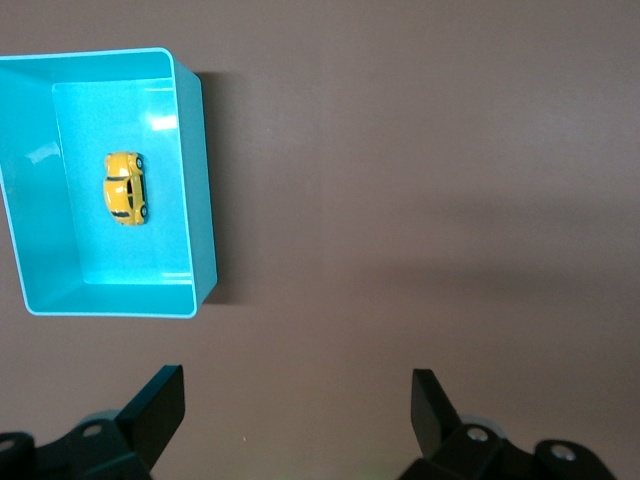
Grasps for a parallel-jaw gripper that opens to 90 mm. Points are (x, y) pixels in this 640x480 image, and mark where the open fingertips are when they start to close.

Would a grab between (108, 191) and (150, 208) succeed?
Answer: Yes

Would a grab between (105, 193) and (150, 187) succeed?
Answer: Yes

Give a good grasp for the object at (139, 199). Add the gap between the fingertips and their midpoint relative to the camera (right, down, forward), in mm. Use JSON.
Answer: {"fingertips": [[101, 191], [155, 175]], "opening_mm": 89, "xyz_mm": [-283, -88, 559]}

